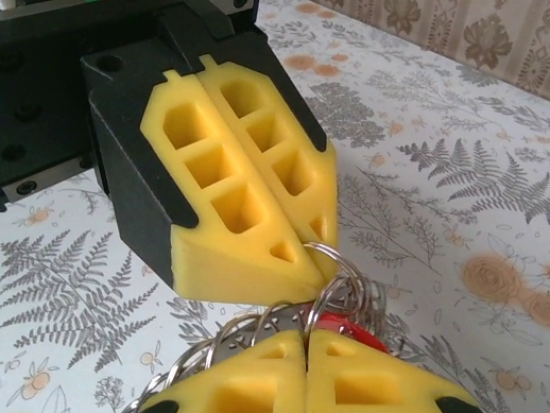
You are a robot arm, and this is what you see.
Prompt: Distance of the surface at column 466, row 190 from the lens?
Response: 37.2 cm

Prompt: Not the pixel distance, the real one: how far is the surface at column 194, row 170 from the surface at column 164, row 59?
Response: 3.0 cm

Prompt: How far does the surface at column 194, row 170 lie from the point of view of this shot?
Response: 9.9 cm

